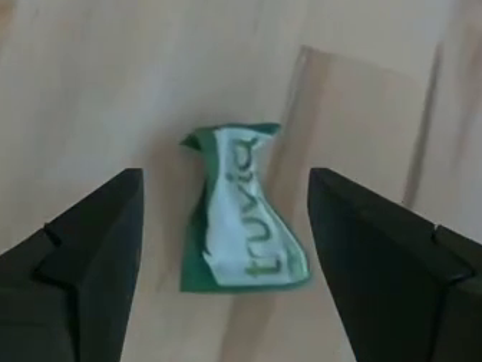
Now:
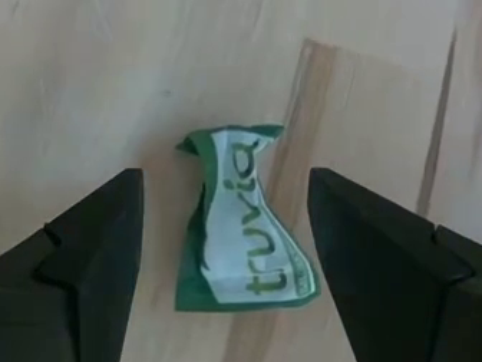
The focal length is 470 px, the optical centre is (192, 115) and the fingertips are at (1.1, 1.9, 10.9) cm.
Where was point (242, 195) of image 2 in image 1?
[242, 187]
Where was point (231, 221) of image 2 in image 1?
[231, 211]
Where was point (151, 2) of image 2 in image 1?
[160, 10]
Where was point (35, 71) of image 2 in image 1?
[53, 73]
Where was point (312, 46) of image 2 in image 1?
[307, 52]
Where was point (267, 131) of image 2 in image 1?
[265, 129]
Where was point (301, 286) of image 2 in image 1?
[295, 271]
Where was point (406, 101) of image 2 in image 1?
[395, 102]
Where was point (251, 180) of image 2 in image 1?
[250, 173]
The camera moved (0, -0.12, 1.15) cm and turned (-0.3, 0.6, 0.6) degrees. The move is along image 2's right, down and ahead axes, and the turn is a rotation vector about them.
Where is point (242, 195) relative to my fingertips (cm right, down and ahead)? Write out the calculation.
Same point in image 1: (242, 187)
Lens distortion: small
Corrected for the turn = (242, 187) rotated by (0.3, -0.6, -0.6) degrees = (238, 184)
Parallax in y = 184 - 195 = -11 px
Pixels from centre = 184 - 115 = 69 px
Depth = (focal length * move down - pixels from centre * move ahead) / parallax = (470 * (-0.12) - 69 * 1.15) / (-11) = (-56.4 - 79.35) / (-11) = -135.75 / (-11) = 12.3 cm
Right of the camera = (x - centre x) * depth / focal length = (242 - 192) * 12.3 / 470 = 1.3 cm
Down from the camera = (y - centre y) * depth / focal length = (195 - 115) * 12.3 / 470 = 2.1 cm
Offset = (right, down, depth) - fingertips = (1.3, 2.1, 12.3) - (1.1, 1.9, 10.9) = (0.2, 0.2, 1.4) cm
Between the fingers? maybe
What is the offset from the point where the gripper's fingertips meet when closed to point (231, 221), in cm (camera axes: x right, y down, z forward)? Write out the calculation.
Same point in image 1: (231, 211)
Lens distortion: small
Corrected for the turn = (231, 211) rotated by (0.3, -0.6, -0.6) degrees = (227, 208)
Parallax in y = 208 - 221 = -13 px
Pixels from centre = 208 - 115 = 93 px
Depth = (focal length * move down - pixels from centre * move ahead) / parallax = (470 * (-0.12) - 93 * 1.15) / (-13) = (-56.4 - 106.95) / (-13) = -163.35 / (-13) = 12.6 cm
Right of the camera = (x - centre x) * depth / focal length = (231 - 192) * 12.6 / 470 = 1.0 cm
Down from the camera = (y - centre y) * depth / focal length = (221 - 115) * 12.6 / 470 = 2.8 cm
Offset = (right, down, depth) - fingertips = (1.0, 2.8, 12.6) - (1.1, 1.9, 10.9) = (-0.1, 0.9, 1.7) cm
Between the fingers? maybe
